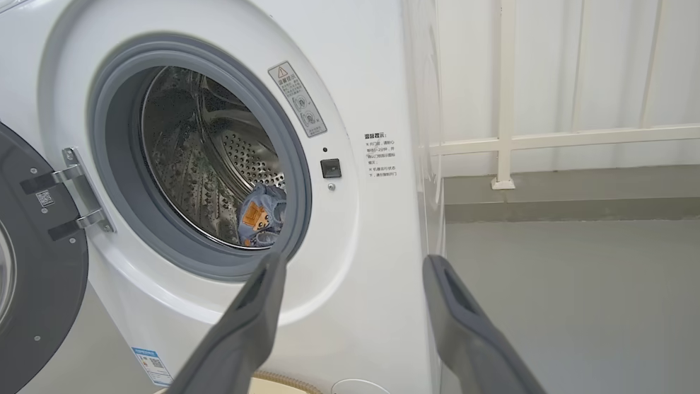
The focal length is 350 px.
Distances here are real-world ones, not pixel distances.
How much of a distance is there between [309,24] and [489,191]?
988mm

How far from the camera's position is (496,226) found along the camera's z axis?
3.686 ft

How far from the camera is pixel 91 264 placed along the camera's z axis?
1.874 feet

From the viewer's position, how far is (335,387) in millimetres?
524

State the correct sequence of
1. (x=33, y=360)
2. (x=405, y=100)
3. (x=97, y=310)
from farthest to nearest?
(x=97, y=310)
(x=33, y=360)
(x=405, y=100)

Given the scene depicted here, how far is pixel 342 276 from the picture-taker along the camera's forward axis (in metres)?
0.436

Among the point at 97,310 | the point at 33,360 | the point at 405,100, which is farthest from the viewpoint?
the point at 97,310

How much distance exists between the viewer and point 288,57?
1.153ft

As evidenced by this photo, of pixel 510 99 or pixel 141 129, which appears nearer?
pixel 141 129

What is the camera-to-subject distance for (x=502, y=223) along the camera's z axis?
1.126 meters

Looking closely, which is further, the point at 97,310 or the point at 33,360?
the point at 97,310

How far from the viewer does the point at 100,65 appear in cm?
41.4

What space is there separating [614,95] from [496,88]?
1.127ft

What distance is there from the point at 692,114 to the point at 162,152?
139.1 cm

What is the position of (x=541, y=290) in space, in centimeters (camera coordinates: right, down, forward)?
(44.8, 21.8, 81.2)

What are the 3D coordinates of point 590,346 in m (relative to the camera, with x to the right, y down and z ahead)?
(0.450, 0.281, 0.644)

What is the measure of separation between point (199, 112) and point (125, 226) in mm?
296

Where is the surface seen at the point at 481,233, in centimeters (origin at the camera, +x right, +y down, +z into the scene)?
(40.6, 11.4, 108.4)

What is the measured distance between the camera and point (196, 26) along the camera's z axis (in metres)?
0.362

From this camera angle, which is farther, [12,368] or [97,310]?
[97,310]

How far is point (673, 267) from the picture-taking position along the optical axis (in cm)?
81.5

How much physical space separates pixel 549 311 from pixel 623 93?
28.53 inches

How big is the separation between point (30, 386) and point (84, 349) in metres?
0.124
